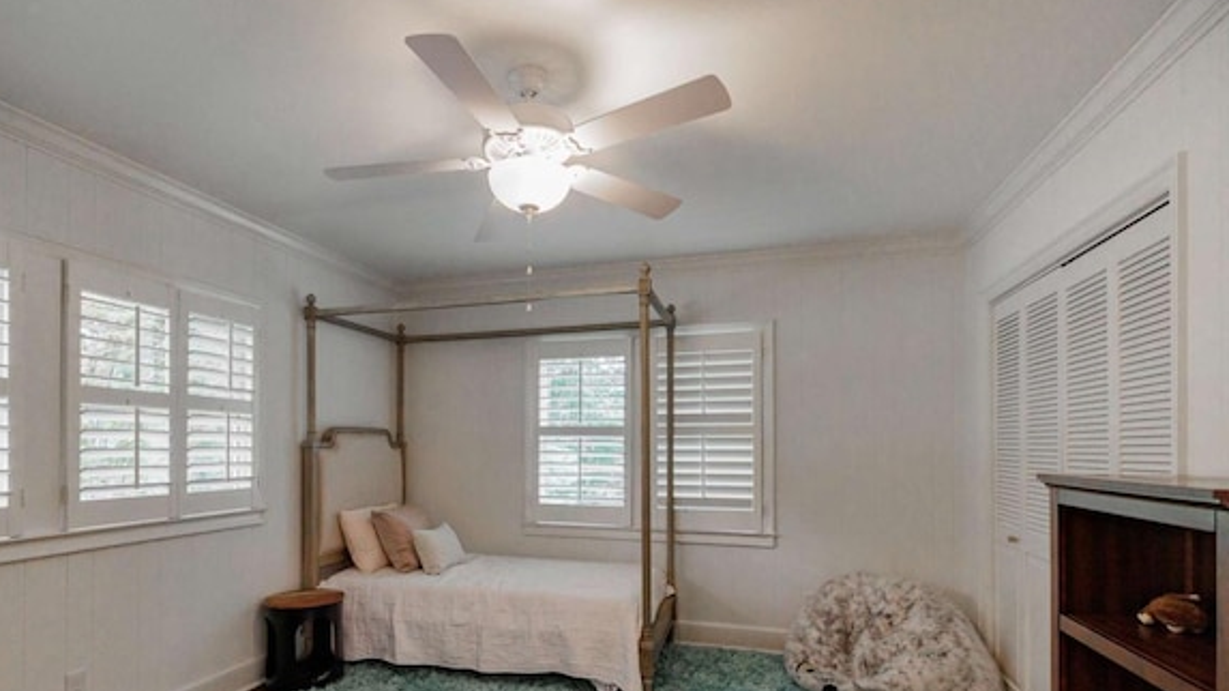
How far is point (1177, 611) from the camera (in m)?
1.503
